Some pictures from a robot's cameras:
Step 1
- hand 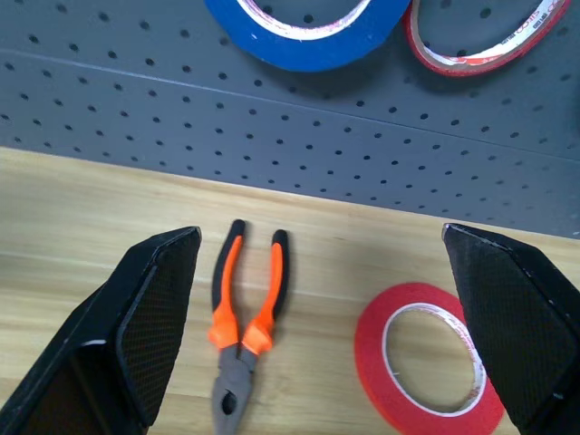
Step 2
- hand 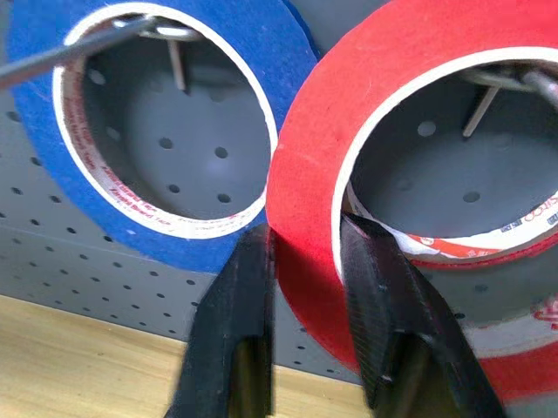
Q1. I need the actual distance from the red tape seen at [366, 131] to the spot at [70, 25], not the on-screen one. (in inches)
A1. My estimate is 3.8 inches.

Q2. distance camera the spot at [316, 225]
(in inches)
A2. I'd estimate 3.7 inches.

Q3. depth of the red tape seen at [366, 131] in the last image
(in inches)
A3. Looks like 3.4 inches.

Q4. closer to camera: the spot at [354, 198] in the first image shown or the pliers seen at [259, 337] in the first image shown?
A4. That's the pliers seen at [259, 337] in the first image shown.

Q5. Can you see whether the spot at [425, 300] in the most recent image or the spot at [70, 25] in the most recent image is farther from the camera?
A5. The spot at [70, 25] in the most recent image is further away.

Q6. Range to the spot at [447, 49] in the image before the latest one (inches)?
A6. I'd estimate 8.7 inches.

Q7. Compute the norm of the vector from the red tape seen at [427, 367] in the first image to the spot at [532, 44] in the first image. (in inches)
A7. About 9.0 inches apart.

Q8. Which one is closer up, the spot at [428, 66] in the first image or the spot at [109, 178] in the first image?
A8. The closer one is the spot at [428, 66] in the first image.

